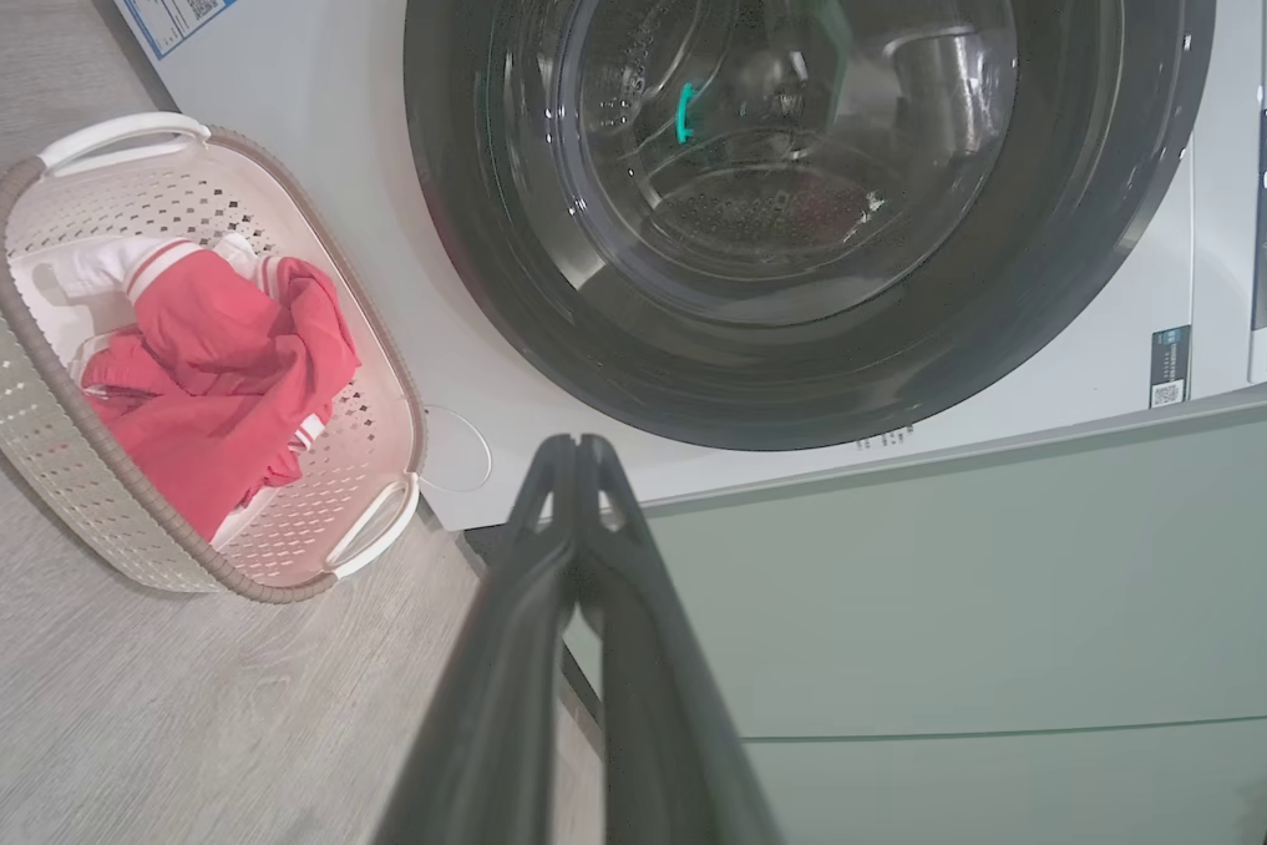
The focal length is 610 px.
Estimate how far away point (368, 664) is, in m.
0.631
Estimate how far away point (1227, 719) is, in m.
0.632
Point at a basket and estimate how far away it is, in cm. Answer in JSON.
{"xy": [198, 186], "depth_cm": 44.7}
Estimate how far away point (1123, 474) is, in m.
0.514
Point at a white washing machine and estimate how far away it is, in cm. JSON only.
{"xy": [790, 213], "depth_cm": 47.1}
